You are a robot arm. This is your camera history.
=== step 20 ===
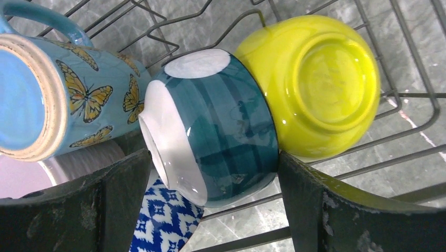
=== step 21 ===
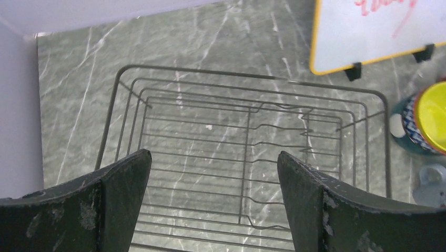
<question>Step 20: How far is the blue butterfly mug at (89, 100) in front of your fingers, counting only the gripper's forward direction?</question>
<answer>3.2 centimeters</answer>
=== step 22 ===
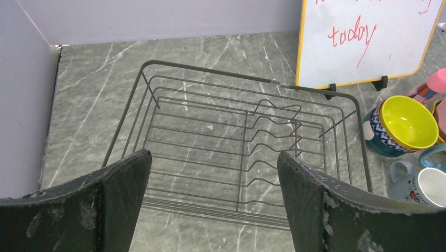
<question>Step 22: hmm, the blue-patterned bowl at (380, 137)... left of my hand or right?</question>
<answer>right</answer>
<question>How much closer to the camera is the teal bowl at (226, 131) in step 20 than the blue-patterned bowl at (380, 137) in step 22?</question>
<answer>32.0 centimeters</answer>
